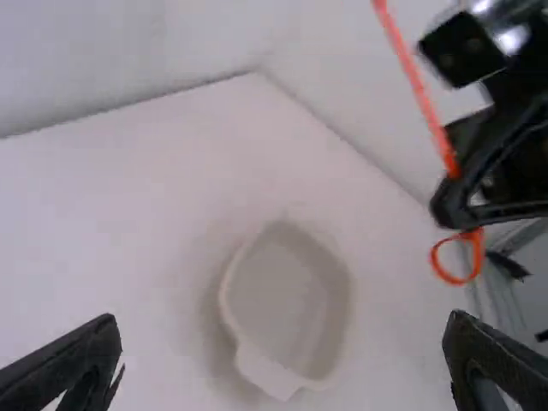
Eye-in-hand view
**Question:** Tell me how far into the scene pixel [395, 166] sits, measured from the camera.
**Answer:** 0.878 m

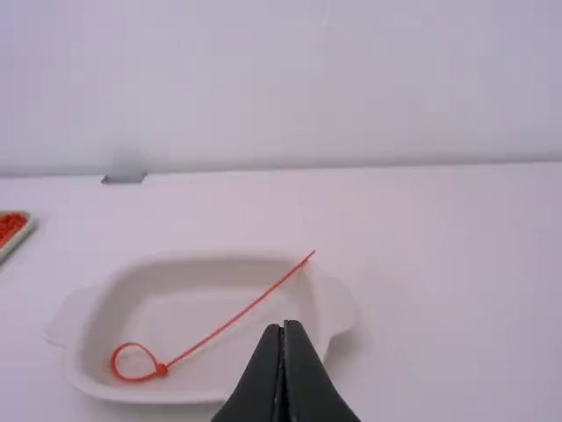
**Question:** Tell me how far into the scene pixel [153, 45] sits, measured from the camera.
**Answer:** 0.479 m

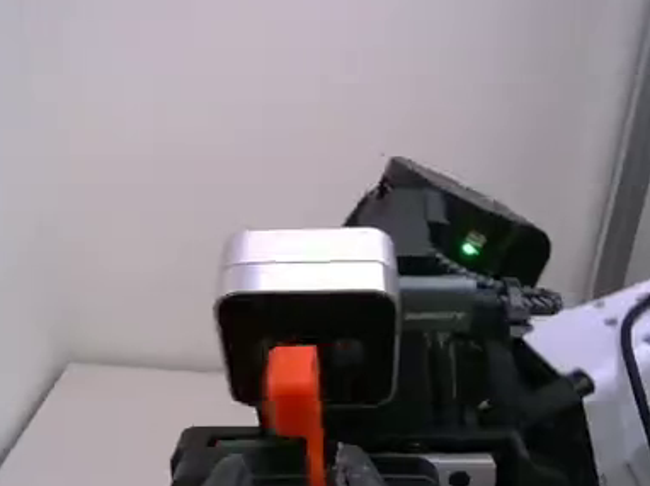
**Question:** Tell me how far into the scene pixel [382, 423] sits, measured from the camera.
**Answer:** 0.212 m

